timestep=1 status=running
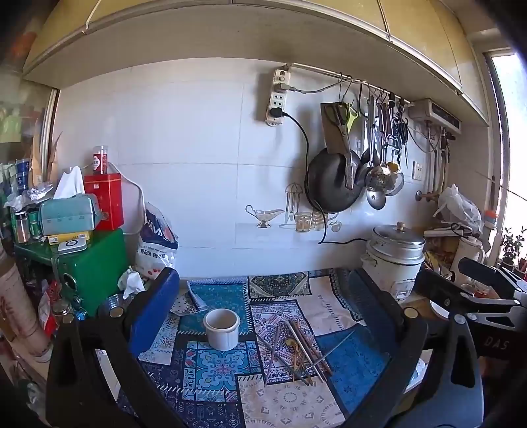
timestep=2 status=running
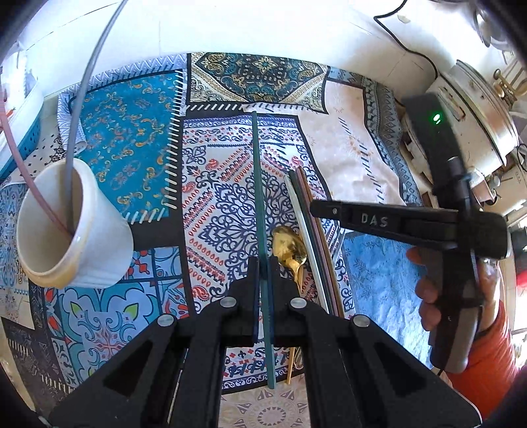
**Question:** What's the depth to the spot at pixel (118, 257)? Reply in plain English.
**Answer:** The camera is separated from the spot at pixel (118, 257) by 13.5 cm.

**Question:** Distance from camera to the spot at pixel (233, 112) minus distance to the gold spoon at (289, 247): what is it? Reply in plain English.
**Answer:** The camera's distance to the spot at pixel (233, 112) is greater than its distance to the gold spoon at (289, 247) by 6.2 cm.

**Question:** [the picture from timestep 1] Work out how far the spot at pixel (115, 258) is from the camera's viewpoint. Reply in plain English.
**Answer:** The spot at pixel (115, 258) lies at roughly 51.2 cm from the camera.

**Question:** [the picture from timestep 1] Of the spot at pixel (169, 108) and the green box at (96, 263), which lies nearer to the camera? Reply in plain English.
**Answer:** When the spot at pixel (169, 108) and the green box at (96, 263) are compared by distance to the camera, the closer is the green box at (96, 263).

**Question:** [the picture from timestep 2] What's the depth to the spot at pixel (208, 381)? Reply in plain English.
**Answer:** Along the camera's viewing axis, the spot at pixel (208, 381) is 4.0 cm out.

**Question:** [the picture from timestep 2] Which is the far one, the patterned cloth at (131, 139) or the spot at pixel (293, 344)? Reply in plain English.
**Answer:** Of the patterned cloth at (131, 139) and the spot at pixel (293, 344), the more remote from the camera is the patterned cloth at (131, 139).

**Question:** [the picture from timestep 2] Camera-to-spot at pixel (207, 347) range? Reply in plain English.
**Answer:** Measured from the camera, the spot at pixel (207, 347) is 5.4 cm away.

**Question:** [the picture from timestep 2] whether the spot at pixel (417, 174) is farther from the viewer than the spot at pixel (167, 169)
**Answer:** Yes

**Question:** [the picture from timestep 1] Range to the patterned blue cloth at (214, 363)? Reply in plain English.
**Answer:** As far as I can tell, the patterned blue cloth at (214, 363) is 39.6 cm from the camera.

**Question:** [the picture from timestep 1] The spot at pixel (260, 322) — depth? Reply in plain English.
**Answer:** Relative to the camera, the spot at pixel (260, 322) sits at a depth of 56.9 cm.

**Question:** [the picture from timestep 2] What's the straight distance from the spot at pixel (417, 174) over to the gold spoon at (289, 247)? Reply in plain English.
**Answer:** A string stretched from the spot at pixel (417, 174) to the gold spoon at (289, 247) would measure 36.2 cm.

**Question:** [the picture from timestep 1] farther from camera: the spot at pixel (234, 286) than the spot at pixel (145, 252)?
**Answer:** Yes

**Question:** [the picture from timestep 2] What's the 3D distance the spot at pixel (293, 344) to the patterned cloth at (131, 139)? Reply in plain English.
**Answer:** The segment joining the spot at pixel (293, 344) and the patterned cloth at (131, 139) has a length of 27.7 cm.

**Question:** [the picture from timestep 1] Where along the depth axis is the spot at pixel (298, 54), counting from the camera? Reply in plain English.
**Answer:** The camera sees the spot at pixel (298, 54) at a depth of 49.4 cm.

